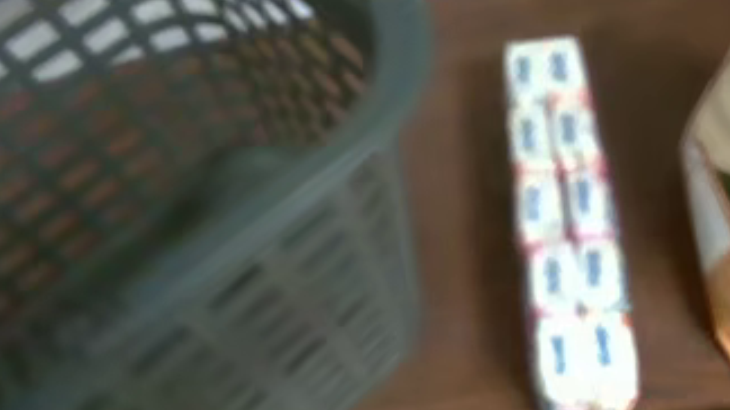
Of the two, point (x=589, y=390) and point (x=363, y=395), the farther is point (x=363, y=395).
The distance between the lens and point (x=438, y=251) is 0.54 metres.
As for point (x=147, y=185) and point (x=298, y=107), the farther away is point (x=147, y=185).
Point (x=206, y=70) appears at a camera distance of 0.54 metres.
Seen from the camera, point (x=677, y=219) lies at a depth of 0.51 metres.
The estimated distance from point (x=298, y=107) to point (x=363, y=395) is 0.19 metres.
